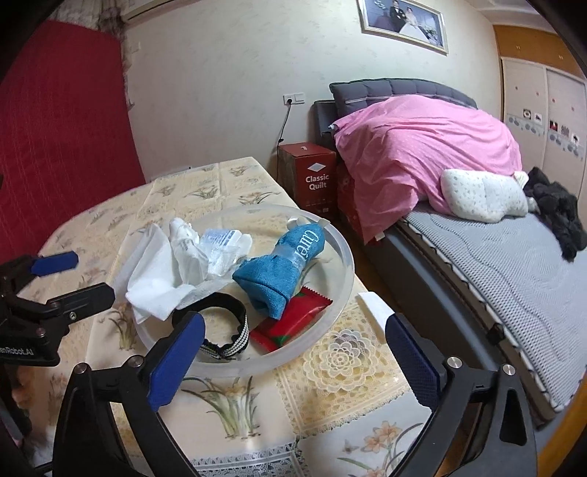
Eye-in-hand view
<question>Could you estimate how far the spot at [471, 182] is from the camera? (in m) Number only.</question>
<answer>0.755</answer>
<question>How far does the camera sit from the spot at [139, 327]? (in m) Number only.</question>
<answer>0.148</answer>
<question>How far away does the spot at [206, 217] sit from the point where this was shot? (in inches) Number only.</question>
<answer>13.7</answer>
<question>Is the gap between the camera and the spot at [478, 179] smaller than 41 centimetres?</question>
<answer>No</answer>
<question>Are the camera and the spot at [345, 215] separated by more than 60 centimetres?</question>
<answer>Yes</answer>
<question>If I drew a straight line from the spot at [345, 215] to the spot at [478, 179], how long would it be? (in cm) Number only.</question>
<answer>86.8</answer>
